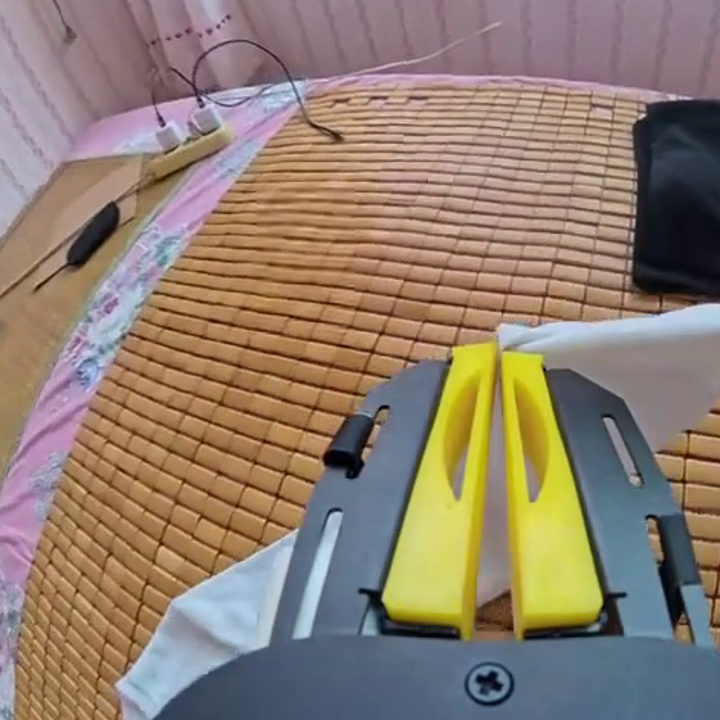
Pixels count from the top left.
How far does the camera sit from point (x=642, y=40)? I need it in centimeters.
82.7 centimeters from the camera.
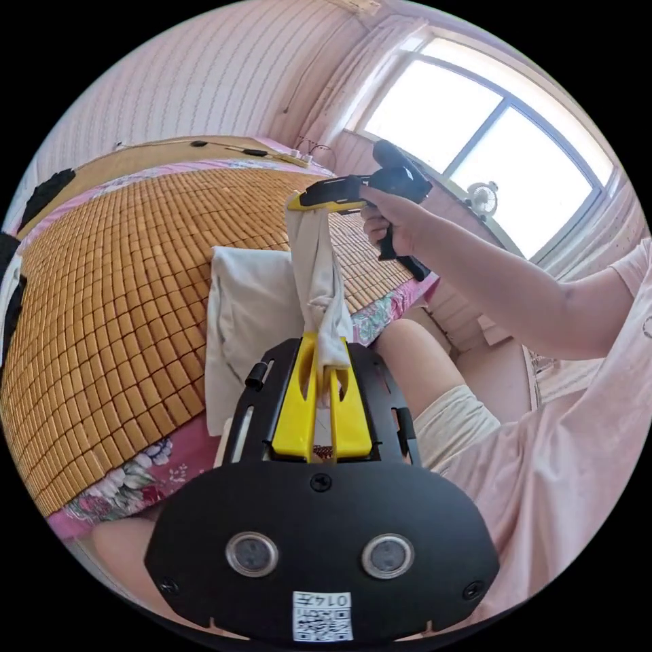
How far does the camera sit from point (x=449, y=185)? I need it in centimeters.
105.8 centimeters from the camera.
